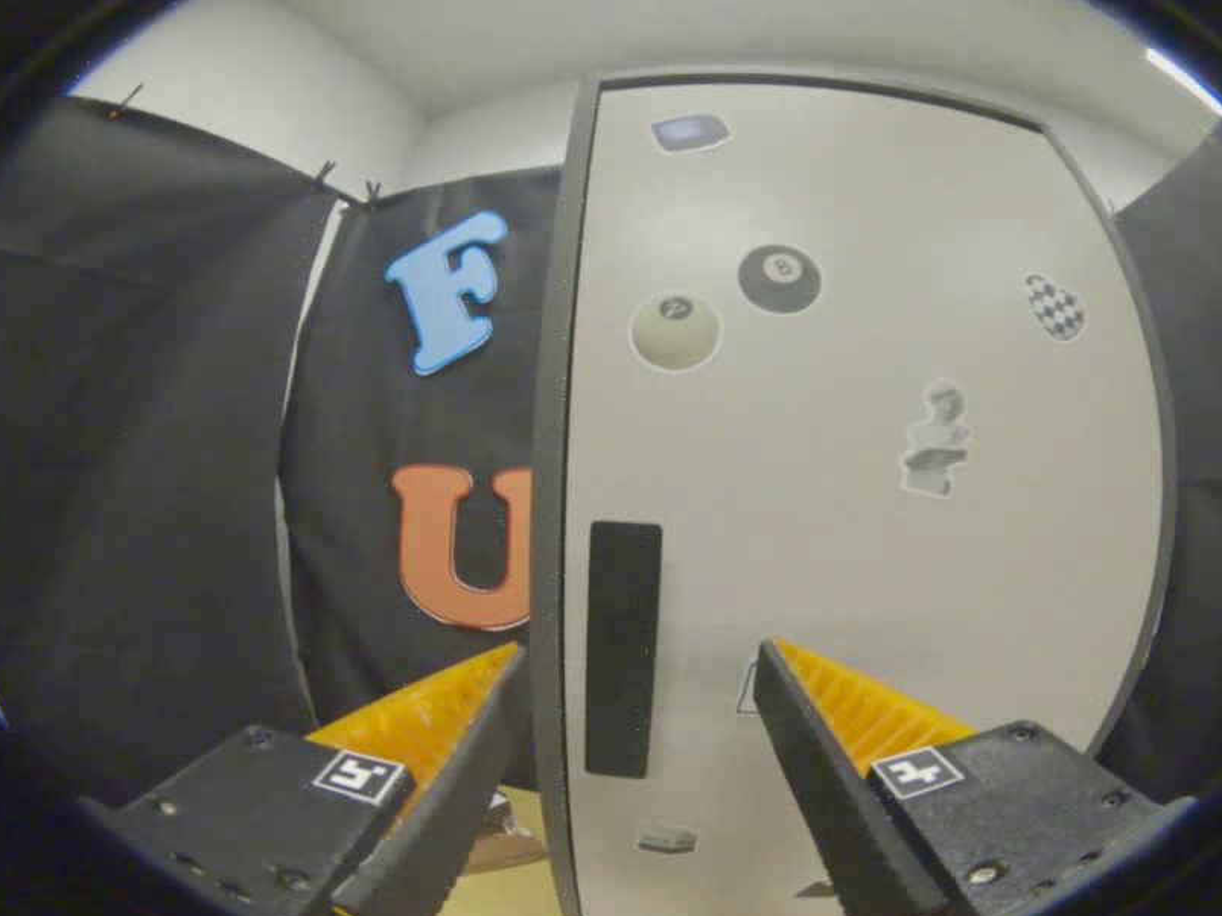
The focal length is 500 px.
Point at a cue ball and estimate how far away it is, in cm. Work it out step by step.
Position in the image: (674, 329)
Edge pixels: (632, 332), (719, 332)
Size in the image = 719 − 632 = 87 px
True size ≈ 4.4 cm
Distance from the camera = focal length × true size ÷ size in the image = 500 × 4.4 ÷ 87 = 25.3 cm
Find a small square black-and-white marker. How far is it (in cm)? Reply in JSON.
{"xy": [361, 776], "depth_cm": 6.3}
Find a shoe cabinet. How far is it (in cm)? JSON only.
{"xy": [859, 513], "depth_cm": 21.4}
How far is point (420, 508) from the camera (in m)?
0.837
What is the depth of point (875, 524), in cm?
21.2
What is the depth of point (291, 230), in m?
0.764
